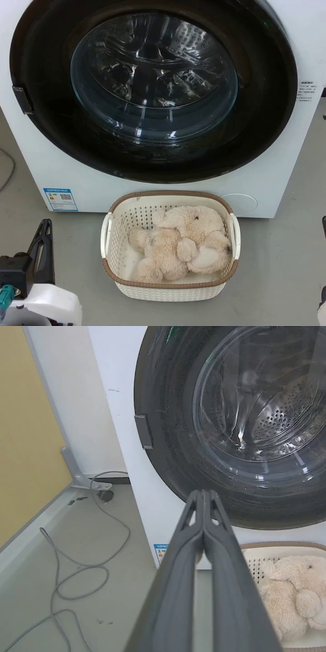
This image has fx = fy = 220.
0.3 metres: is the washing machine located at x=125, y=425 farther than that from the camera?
yes
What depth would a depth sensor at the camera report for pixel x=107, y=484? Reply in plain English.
The camera is 1.176 metres from pixel x=107, y=484.
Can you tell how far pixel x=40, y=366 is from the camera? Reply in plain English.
Estimated at 0.970 metres.
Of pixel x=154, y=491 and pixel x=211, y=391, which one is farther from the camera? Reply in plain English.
Pixel x=154, y=491, it's more distant.
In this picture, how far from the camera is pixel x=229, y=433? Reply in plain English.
Roughly 0.441 metres.
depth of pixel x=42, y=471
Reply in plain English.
Estimated at 1.022 metres.
